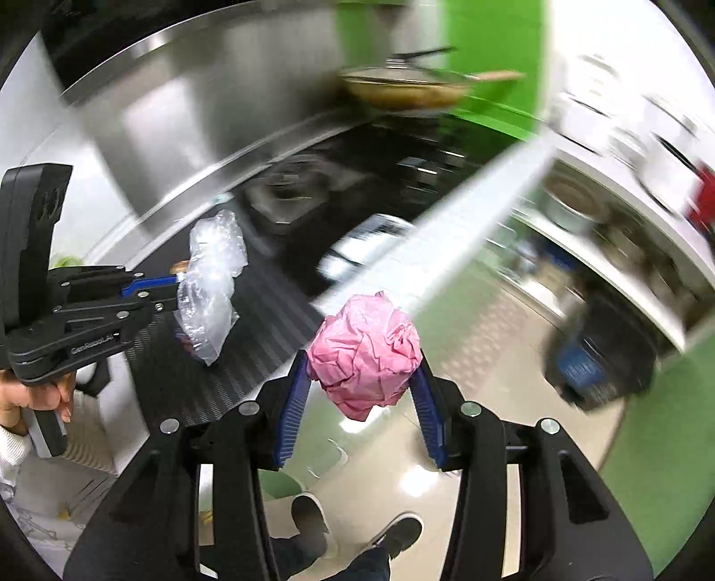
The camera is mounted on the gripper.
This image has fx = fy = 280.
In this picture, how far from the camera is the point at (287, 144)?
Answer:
62.3 cm
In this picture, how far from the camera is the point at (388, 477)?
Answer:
81.1 cm
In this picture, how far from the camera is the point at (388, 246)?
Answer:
38.6 cm
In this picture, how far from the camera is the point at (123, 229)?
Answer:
44.2 cm
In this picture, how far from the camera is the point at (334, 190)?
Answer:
48.3 cm
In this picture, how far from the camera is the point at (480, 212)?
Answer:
41.9 cm
